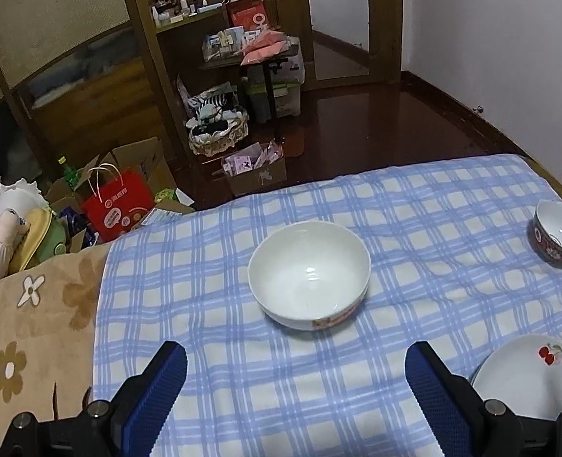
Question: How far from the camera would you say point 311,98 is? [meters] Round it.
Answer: The camera is 1.85 m from point 311,98.

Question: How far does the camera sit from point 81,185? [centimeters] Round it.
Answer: Close to 91 cm.

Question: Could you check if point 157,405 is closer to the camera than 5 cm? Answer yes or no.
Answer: No

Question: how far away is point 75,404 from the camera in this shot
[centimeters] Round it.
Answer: The depth is 29 cm.

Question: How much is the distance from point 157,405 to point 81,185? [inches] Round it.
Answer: Roughly 43 in in a straight line.

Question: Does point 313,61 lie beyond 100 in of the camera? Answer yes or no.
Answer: No

